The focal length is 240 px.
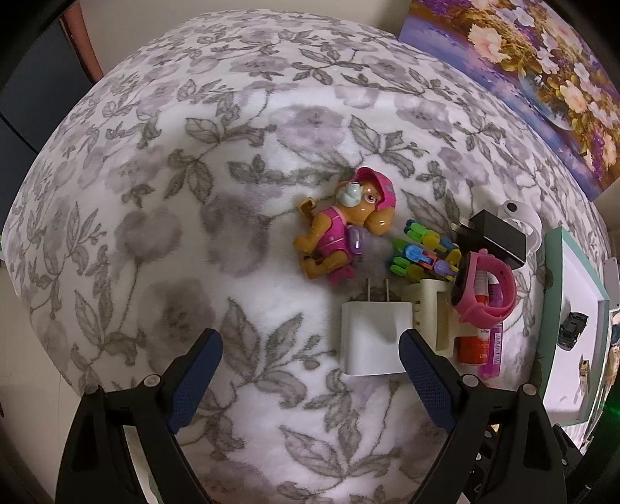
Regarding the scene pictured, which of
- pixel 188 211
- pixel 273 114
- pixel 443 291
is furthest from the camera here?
pixel 273 114

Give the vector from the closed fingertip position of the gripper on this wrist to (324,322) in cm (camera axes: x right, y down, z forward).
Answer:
(1.0, 0.1, 1.8)

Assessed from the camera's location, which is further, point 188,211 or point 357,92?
point 357,92

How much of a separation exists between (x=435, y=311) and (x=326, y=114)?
0.188 m

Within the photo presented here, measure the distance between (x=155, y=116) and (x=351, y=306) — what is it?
0.262 m

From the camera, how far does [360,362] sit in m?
0.120

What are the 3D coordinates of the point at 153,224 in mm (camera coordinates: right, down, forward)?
(-120, -32, 154)

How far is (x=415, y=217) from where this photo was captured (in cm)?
17.1

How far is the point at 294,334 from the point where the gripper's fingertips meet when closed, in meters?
0.019

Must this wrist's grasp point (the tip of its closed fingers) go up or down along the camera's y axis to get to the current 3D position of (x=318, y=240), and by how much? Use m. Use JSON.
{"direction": "up", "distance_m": 0.049}

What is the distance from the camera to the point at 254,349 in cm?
14.1

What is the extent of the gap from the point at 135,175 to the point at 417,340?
0.246 m

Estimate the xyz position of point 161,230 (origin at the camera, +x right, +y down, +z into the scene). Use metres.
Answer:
(-0.111, -0.027, 0.153)

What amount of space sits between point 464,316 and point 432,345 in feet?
0.086

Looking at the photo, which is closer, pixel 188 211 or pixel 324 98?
pixel 188 211

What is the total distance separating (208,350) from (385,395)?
0.385 ft

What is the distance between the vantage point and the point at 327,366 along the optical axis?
0.466 ft

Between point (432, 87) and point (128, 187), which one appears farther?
point (432, 87)

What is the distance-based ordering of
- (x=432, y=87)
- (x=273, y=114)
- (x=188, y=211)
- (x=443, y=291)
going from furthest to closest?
1. (x=432, y=87)
2. (x=273, y=114)
3. (x=188, y=211)
4. (x=443, y=291)

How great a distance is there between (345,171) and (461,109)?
0.651 ft

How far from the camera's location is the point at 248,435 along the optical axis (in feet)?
0.415

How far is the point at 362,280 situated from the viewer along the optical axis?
0.512ft

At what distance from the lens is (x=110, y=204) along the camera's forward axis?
156 millimetres

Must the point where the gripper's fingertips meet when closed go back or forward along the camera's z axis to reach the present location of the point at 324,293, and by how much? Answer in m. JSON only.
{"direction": "forward", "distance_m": 0.022}

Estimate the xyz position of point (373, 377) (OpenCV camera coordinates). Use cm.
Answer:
(4.3, 7.3, 14.2)

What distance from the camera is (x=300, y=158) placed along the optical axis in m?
0.175

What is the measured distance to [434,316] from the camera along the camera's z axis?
12.5 centimetres
